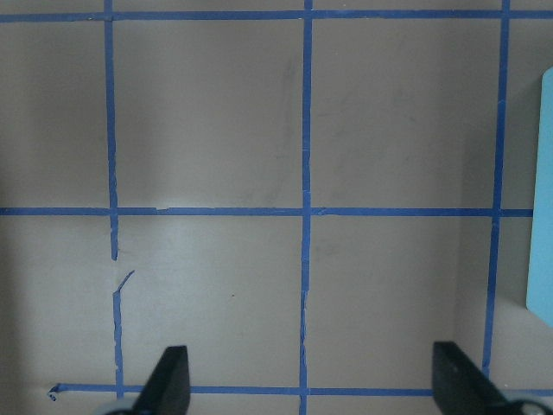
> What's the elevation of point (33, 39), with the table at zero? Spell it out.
Zero centimetres
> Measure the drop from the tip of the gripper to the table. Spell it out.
Thirty-five centimetres
